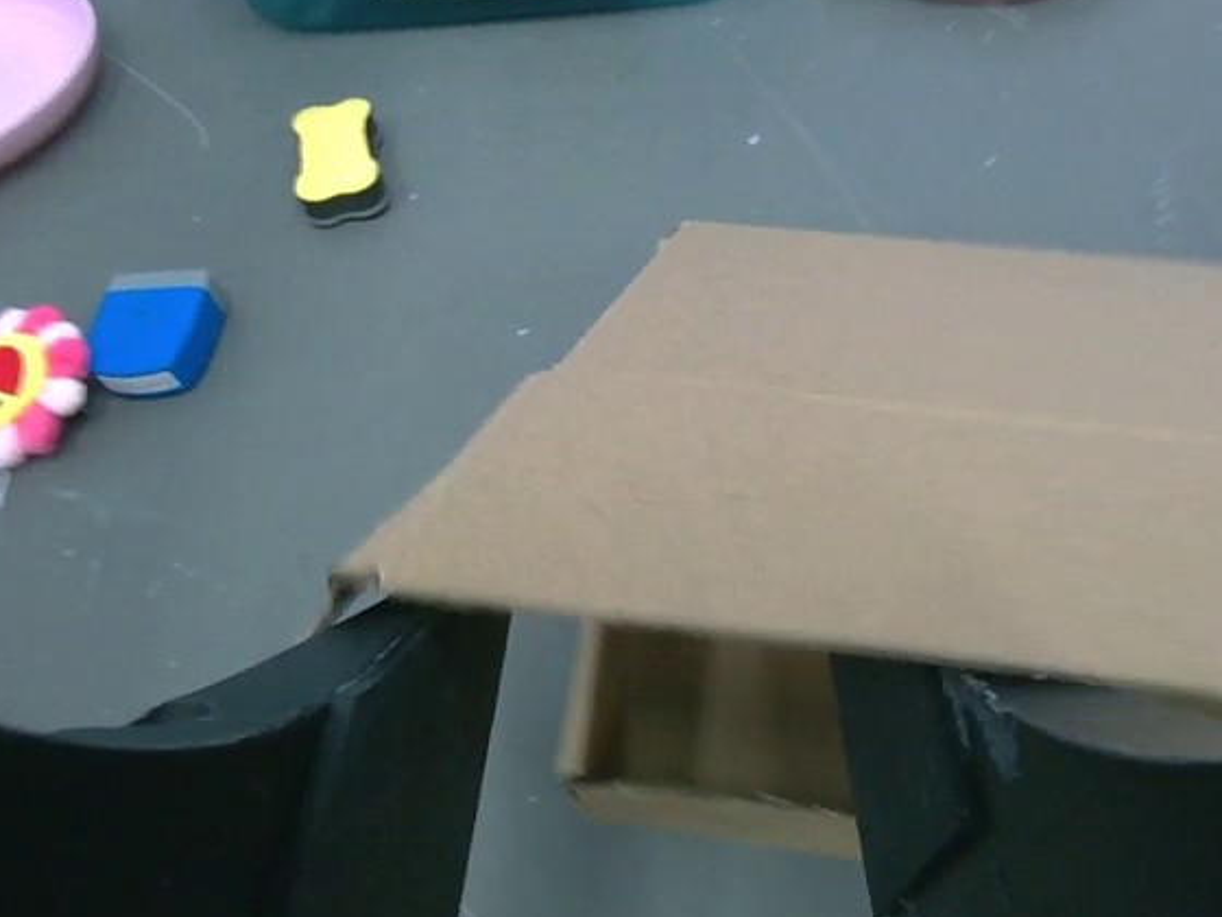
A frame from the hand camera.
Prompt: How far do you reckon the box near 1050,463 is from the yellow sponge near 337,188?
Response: 35 centimeters

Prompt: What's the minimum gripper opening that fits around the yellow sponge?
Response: 4 centimeters

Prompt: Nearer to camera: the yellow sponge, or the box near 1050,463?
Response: the box

